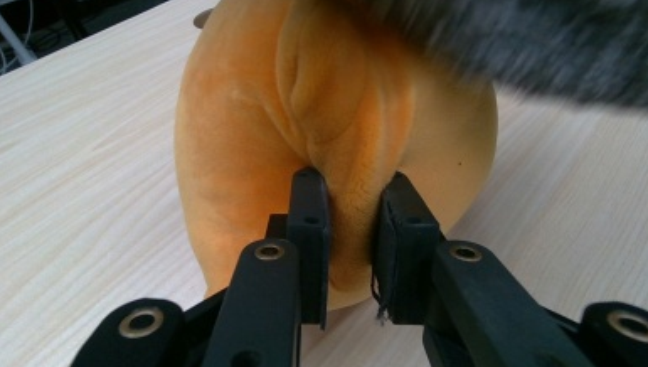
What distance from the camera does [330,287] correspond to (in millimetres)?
104

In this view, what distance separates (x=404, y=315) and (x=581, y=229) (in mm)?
151

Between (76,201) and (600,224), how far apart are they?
0.960 feet

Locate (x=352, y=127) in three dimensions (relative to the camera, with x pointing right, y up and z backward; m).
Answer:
(0.008, 0.015, -0.098)

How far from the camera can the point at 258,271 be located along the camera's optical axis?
0.220 feet

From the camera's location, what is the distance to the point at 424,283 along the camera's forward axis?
81mm

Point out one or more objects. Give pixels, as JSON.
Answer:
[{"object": "orange plush cushion", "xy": [329, 120]}]

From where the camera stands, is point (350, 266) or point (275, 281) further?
point (350, 266)

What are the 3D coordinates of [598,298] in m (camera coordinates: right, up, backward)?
(0.121, -0.051, -0.162)

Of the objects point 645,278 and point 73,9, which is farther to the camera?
point 73,9

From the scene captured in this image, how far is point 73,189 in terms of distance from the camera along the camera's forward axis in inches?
8.88

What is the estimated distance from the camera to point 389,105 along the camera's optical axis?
10.6 cm

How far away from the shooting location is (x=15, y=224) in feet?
0.69

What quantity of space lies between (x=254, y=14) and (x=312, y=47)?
0.099 ft

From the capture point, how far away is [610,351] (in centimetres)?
5.4

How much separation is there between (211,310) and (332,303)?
52 millimetres

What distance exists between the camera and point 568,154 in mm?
218

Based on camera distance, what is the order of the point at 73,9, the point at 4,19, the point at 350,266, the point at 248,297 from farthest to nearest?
the point at 4,19 > the point at 73,9 > the point at 350,266 > the point at 248,297
